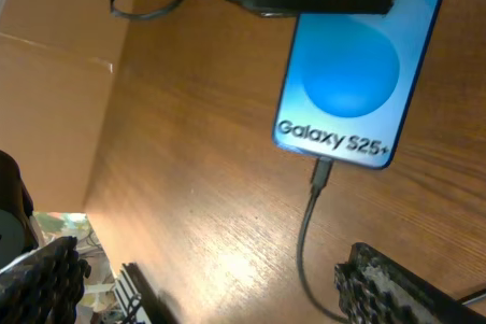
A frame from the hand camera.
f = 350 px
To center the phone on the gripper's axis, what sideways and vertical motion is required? right 8.3 centimeters, up 2.7 centimeters
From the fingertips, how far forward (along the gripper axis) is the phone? around 13.4 centimeters
